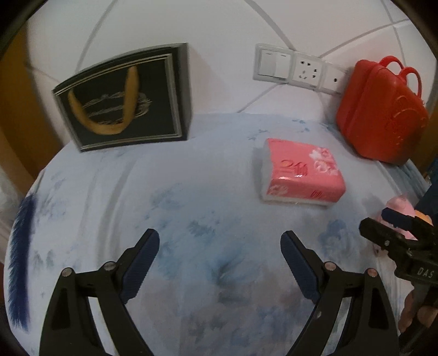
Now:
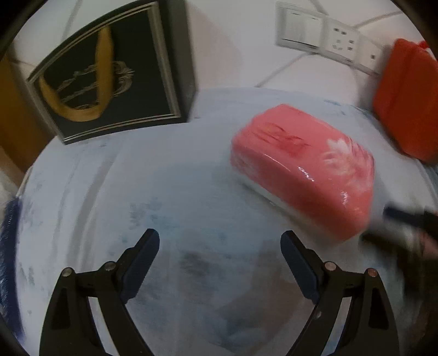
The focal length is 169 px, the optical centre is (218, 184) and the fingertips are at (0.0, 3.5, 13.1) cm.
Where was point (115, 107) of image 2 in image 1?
[134, 126]
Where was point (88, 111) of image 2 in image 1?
[111, 126]
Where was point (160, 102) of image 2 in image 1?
[168, 125]
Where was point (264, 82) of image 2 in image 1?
[244, 108]
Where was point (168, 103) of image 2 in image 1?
[173, 126]
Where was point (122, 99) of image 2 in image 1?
[138, 121]
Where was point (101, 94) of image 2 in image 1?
[126, 115]
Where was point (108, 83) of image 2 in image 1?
[132, 108]
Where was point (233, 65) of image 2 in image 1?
[220, 96]
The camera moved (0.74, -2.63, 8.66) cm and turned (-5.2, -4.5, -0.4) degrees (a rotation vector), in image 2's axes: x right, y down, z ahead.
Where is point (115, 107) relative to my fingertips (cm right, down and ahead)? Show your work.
Match in image 1: (134, 126)
Lens distortion: too large to triangulate
Depth: about 17.8 cm
Right of the camera: about -13.8 cm
Down from the camera: about -10.5 cm
From the fingertips = (right, down, depth) - fingertips = (-13.8, -10.5, 17.8) - (0.0, 3.5, 13.1) = (-13.8, -14.0, 4.7) cm
If I closed now, would that point be between the fingertips? no
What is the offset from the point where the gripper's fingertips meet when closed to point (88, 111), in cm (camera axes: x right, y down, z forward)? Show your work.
Match in image 1: (111, 126)
Lens distortion: too large to triangulate
Depth: about 16.8 cm
Right of the camera: about -18.5 cm
Down from the camera: about -10.5 cm
From the fingertips = (right, down, depth) - fingertips = (-18.5, -10.5, 16.8) - (0.0, 3.5, 13.1) = (-18.5, -14.0, 3.7) cm
If I closed now, would that point be between the fingertips? no
